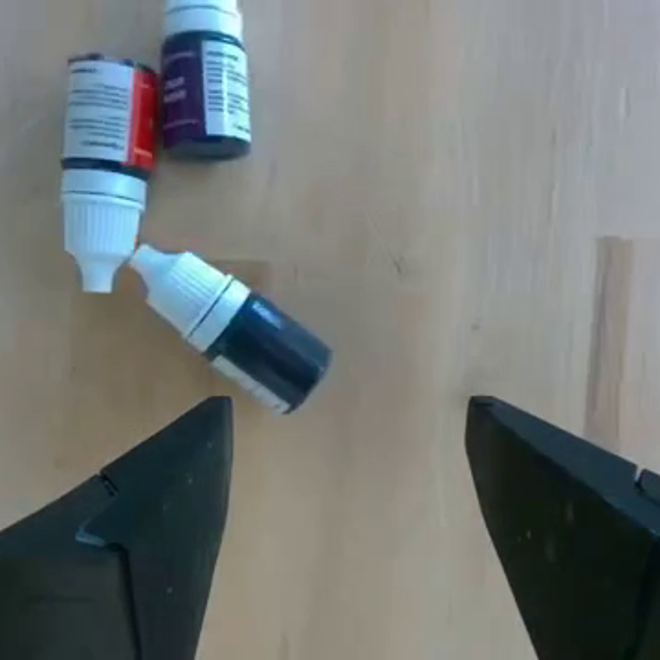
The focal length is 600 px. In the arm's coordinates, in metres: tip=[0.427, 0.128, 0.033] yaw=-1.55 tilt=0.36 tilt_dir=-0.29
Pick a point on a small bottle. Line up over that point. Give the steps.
Small bottle: pixel (259, 347)
Where the gripper would land: (332, 400)
Offset right in the image ≈ -0.019 m
Offset up in the image ≈ 0.014 m
Image right, in the arm's axes = (cos(yaw), sin(yaw)) = (cos(-1.55), sin(-1.55)) = (0.021, -1.000)
Image up, in the arm's axes = (-sin(yaw), cos(yaw)) = (1.000, 0.021)
Move = offset right × image right + offset up × image up = -0.019 × (0.021, -1.000) + 0.014 × (1.000, 0.021) = (0.014, 0.019) m
Goal = tip + move = (0.427, 0.128) + (0.014, 0.019) = (0.441, 0.147) m
Length of the move = √(0.014² + 0.019²) = 0.024 m
Already lined up (within 0.02 m)? 0.024 ≥ 0.02, so no
